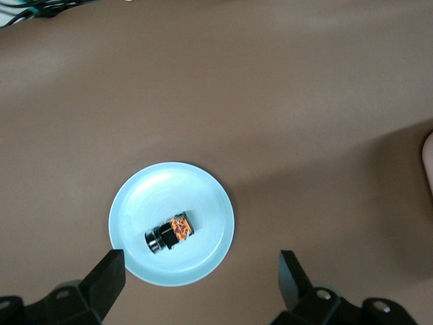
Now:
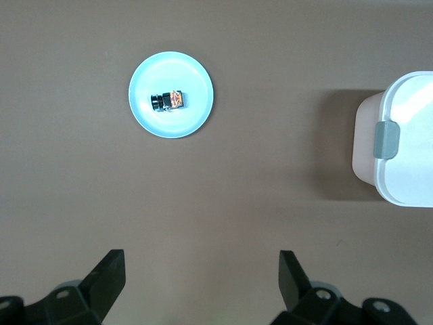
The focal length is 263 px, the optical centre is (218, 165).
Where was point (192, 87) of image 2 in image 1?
[199, 201]
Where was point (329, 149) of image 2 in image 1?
[404, 214]
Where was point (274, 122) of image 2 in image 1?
[321, 206]
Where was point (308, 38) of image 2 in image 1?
[327, 84]
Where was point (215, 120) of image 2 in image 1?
[243, 231]
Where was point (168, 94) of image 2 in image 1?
[169, 225]
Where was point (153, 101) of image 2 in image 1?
[150, 243]
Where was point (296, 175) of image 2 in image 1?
[373, 262]
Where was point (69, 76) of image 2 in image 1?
[20, 244]
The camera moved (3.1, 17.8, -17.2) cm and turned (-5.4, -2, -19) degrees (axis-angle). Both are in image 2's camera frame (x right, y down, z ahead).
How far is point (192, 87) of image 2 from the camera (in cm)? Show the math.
Same point in image 1: (199, 201)
Lens distortion: small
Without the rotation = (199, 201) rotated by (5.4, 2, 19) degrees = (202, 170)
Parallax in y = 170 − 87 = 83 px
Pixels from centre = 170 − 165 = 5 px
Depth = (focal length × move down − pixels from centre × move ahead) ÷ parallax = (263 × 17.8 − 5 × (-17.2)) ÷ 83 = (4681.4 − (-86)) ÷ 83 = 4767.4 ÷ 83 = 57.4 cm
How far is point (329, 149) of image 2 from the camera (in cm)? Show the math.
Same point in image 1: (404, 214)
Lens distortion: small
Without the rotation = (404, 214) rotated by (5.4, 2, 19) degrees = (391, 249)
Parallax in y = 249 − 149 = 100 px
Pixels from centre = 249 − 165 = 84 px
Depth = (focal length × move down − pixels from centre × move ahead) ÷ parallax = (263 × 17.8 − 84 × (-17.2)) ÷ 100 = (4681.4 − (-1444.8)) ÷ 100 = 6126.2 ÷ 100 = 61.3 cm
